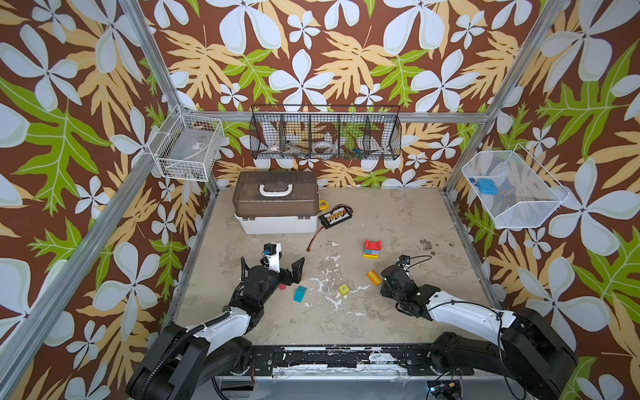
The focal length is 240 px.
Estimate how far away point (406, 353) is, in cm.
76.9
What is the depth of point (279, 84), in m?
0.867
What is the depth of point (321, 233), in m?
1.068
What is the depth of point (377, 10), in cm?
70.3
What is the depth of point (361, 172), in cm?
119.0
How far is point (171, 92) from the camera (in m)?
0.865
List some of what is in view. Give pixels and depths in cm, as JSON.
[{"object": "red arch block", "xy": [369, 245], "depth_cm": 95.1}, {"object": "black base rail", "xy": [383, 359], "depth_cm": 76.4}, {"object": "black charging board", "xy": [340, 213], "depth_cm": 111.0}, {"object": "yellow green cube block", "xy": [343, 289], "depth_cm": 87.6}, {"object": "white wire basket", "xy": [187, 146], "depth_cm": 87.3}, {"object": "white mesh basket", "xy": [526, 195], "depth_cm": 78.6}]
